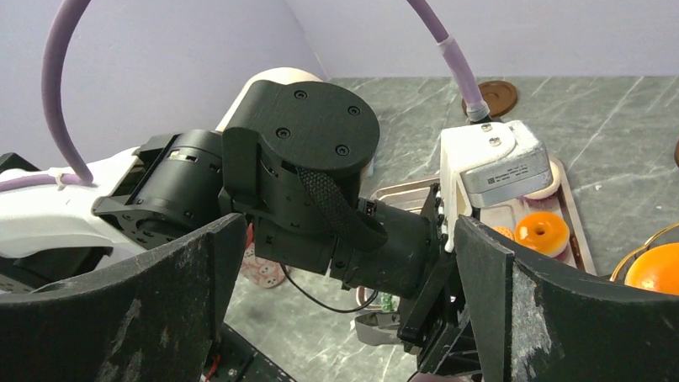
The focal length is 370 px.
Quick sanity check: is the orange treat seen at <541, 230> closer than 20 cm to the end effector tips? no
